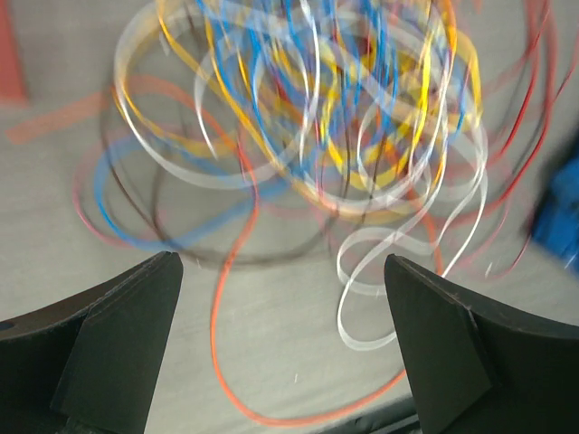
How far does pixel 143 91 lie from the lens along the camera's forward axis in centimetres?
21.3

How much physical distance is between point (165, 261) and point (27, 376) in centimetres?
7.0

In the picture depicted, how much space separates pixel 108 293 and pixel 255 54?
0.173 metres

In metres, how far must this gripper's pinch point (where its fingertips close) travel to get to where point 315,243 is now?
0.116

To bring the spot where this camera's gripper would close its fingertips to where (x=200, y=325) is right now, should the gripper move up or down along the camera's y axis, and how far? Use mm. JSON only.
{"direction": "down", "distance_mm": 58}

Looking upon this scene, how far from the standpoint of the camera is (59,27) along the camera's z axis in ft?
0.642

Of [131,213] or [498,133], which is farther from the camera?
[498,133]

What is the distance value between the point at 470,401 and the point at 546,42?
322mm

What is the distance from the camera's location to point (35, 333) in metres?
0.066

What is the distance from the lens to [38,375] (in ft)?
0.209

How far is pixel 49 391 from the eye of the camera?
0.067 m

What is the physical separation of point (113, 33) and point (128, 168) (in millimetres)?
78

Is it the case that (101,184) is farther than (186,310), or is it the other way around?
(186,310)

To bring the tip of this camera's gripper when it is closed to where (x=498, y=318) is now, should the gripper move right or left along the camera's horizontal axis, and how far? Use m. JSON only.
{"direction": "right", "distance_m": 0.050}

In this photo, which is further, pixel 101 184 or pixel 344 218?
pixel 344 218

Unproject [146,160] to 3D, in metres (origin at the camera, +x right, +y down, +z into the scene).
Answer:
(-0.090, -0.037, 0.221)

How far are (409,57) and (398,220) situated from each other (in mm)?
117

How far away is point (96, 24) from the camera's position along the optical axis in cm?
20.0

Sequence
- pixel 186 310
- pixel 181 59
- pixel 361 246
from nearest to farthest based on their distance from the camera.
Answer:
pixel 181 59
pixel 186 310
pixel 361 246

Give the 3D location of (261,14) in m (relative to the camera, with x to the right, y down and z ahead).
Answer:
(-0.017, -0.122, 0.210)

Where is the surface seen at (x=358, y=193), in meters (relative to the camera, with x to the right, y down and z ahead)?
(0.050, -0.018, 0.261)

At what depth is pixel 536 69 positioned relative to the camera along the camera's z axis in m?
0.287

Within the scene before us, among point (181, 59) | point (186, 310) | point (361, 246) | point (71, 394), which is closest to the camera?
point (71, 394)

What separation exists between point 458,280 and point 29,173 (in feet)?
1.071

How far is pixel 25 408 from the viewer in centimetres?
6.3

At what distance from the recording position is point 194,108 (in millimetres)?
222

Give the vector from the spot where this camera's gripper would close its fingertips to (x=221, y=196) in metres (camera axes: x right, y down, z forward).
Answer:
(-0.043, -0.033, 0.089)
